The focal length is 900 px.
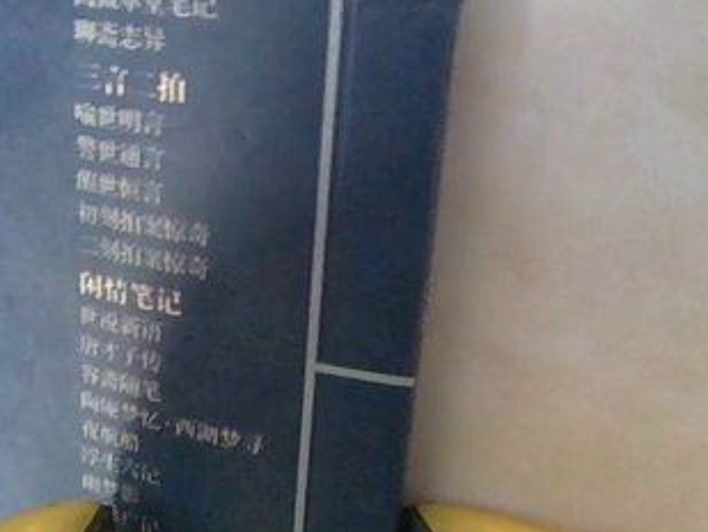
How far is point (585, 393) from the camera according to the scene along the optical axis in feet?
0.280

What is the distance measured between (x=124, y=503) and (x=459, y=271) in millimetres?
43

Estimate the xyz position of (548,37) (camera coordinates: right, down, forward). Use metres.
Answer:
(0.016, -0.019, 0.077)

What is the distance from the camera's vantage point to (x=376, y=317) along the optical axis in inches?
3.20

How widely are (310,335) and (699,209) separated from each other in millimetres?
35

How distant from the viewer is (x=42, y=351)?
0.093 meters

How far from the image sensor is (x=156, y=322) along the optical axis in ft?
0.287

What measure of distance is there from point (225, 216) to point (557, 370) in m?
0.034

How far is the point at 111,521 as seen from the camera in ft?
0.311

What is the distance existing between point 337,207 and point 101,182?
0.077ft

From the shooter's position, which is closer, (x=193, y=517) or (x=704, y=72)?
(x=704, y=72)

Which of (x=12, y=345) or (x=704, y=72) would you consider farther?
(x=12, y=345)

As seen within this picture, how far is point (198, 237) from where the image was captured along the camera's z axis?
83 millimetres

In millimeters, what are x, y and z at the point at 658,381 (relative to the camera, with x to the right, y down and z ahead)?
(26, 10, 83)

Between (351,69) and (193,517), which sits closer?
(351,69)

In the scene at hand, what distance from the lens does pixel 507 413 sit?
0.292 ft

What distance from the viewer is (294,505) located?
0.296ft

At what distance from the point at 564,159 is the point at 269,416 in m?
0.036

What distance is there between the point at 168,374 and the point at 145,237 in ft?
0.047

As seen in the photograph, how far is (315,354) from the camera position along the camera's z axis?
8.4cm

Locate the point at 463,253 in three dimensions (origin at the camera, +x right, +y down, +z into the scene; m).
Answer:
(0.010, -0.001, 0.085)
